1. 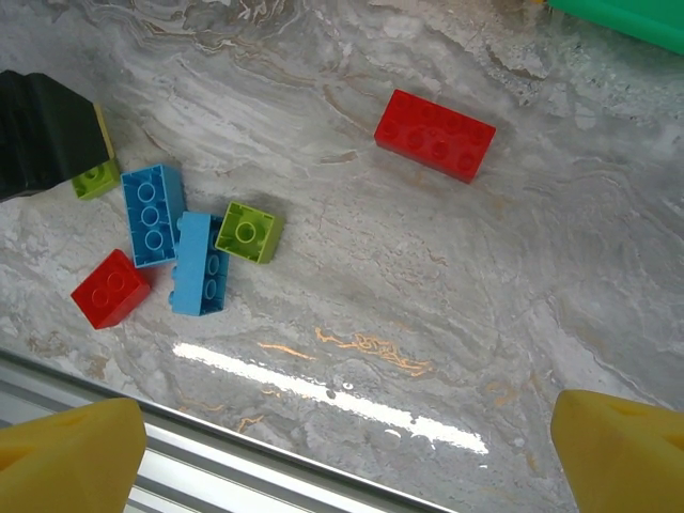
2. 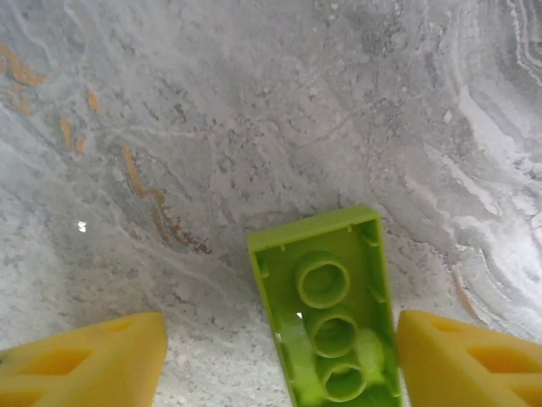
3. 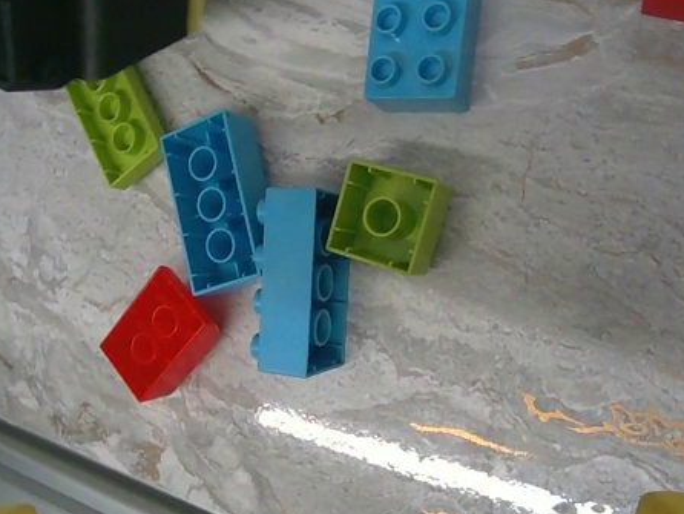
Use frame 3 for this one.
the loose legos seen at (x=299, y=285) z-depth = 199 millimetres.
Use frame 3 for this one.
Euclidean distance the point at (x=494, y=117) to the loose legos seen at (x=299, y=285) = 87 millimetres.
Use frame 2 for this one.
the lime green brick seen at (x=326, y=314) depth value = 88 millimetres.
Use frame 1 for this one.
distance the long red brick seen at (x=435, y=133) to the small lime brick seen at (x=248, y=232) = 130 millimetres.
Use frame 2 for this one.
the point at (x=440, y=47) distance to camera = 82 millimetres.
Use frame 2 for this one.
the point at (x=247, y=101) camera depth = 80 millimetres.
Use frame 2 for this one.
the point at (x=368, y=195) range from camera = 91 millimetres.
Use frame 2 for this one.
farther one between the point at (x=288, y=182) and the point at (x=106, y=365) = The point at (x=288, y=182).
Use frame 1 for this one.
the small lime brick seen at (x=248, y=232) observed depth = 268 millimetres.
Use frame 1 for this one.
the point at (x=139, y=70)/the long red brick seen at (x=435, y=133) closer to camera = The long red brick seen at (x=435, y=133).
